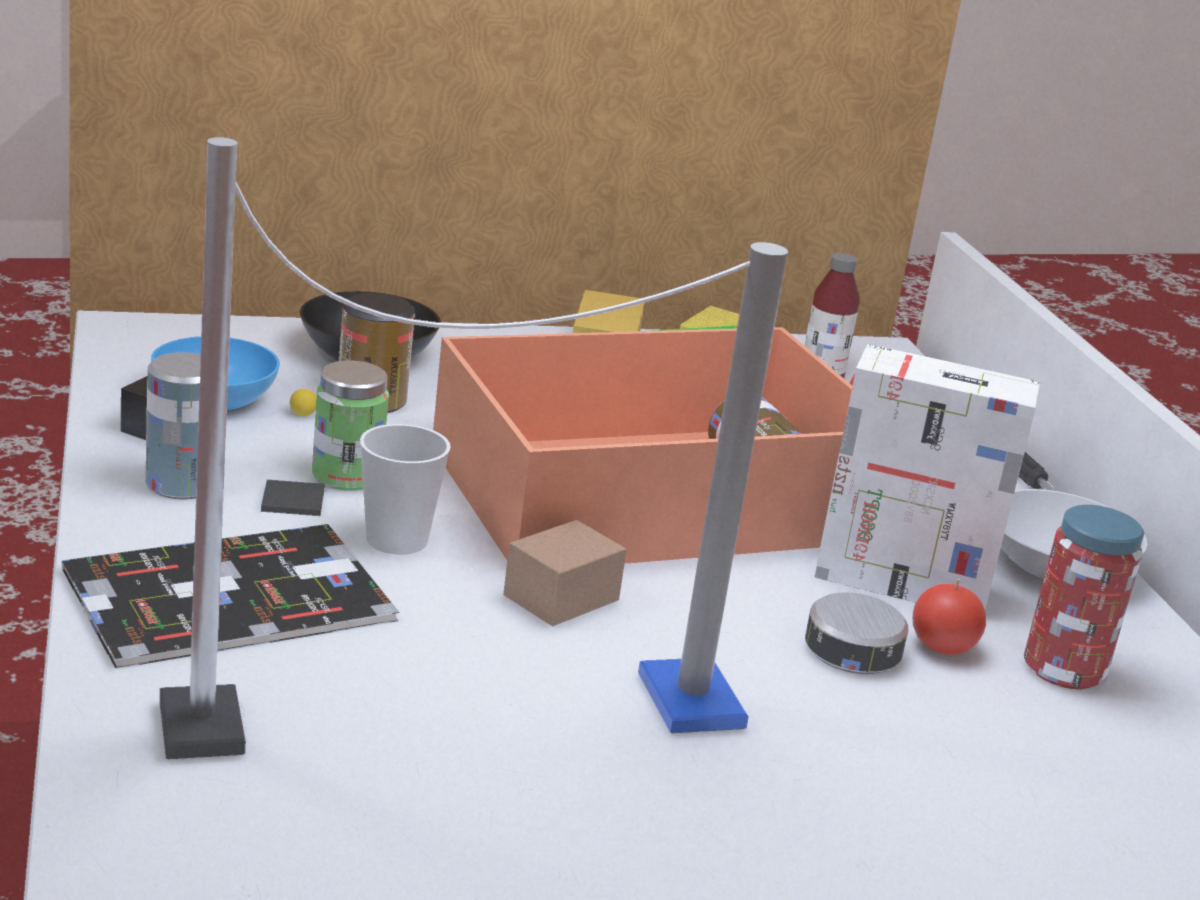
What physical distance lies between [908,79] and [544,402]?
70.1cm

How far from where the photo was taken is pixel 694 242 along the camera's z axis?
2219 millimetres

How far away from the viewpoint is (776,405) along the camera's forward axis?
6.249 feet

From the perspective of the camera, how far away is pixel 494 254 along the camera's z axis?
2166mm

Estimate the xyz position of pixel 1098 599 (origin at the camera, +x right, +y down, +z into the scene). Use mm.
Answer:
(415, 124, 1479)

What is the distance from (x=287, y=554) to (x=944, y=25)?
111.1cm

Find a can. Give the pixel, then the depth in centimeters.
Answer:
(380,340), 181.4 centimeters

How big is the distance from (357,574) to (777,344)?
58.3 cm

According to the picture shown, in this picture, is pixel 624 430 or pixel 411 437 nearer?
pixel 411 437

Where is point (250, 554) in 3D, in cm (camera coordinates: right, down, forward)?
(-30.2, 9.0, 153.8)

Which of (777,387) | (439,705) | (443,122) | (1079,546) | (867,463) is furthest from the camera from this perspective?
(443,122)

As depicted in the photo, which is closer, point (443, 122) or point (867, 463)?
point (867, 463)

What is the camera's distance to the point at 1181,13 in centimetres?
460.8

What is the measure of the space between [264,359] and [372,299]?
0.131m

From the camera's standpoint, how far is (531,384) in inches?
71.04

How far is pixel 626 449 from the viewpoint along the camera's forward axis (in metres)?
1.572

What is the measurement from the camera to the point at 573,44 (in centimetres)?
207.3

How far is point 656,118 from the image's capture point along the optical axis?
7.007 ft
